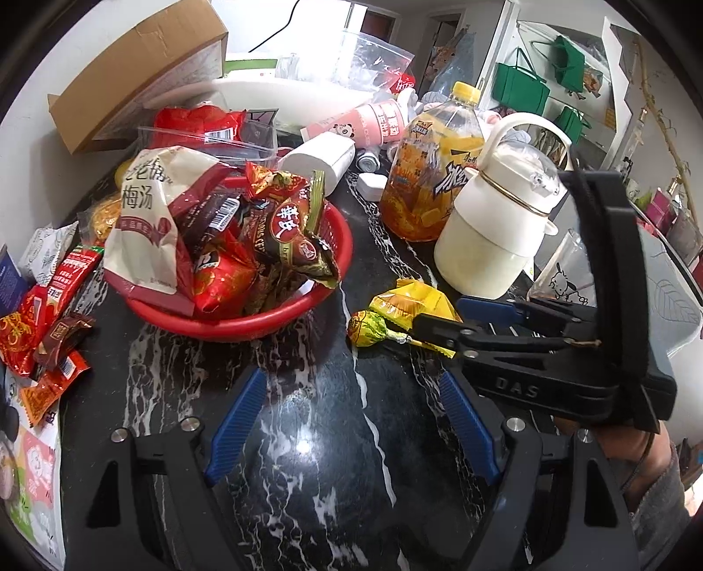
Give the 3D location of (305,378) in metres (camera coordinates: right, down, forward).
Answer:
(-0.031, 0.055, 0.176)

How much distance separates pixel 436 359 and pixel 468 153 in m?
0.205

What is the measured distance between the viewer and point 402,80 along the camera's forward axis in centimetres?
58.2

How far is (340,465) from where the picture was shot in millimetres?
141

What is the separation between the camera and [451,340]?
15.2cm

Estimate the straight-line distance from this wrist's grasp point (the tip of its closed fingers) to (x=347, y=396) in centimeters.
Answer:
5.4

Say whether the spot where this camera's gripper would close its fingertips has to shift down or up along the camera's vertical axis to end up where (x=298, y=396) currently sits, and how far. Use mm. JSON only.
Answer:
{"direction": "down", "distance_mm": 30}

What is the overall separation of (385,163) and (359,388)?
0.465 m

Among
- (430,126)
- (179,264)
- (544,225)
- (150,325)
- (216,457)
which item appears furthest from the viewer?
(430,126)

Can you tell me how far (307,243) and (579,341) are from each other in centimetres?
15.8

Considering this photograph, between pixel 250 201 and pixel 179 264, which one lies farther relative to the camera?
pixel 250 201

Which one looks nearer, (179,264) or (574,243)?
(179,264)

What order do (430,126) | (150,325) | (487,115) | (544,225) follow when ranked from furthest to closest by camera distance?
(487,115)
(430,126)
(544,225)
(150,325)

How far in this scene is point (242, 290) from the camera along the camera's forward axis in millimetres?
138

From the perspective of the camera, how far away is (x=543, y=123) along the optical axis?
0.476 ft

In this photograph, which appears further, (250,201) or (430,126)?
(430,126)

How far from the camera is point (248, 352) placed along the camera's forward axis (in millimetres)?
179

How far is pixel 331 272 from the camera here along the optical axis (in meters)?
0.140

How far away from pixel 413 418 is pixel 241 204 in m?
0.192

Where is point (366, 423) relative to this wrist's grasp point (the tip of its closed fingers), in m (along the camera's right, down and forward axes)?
(0.011, 0.048, 0.033)

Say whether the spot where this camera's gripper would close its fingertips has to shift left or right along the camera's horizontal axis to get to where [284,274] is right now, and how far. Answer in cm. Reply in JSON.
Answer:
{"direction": "left", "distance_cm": 3.7}

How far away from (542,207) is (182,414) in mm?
314

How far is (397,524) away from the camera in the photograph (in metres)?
0.119

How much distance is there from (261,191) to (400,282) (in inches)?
5.72

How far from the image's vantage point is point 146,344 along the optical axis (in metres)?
0.158

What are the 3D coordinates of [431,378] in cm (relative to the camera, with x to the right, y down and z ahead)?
(6.3, 6.3, 19.8)

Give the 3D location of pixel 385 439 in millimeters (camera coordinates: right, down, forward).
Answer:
(23, 92, 159)
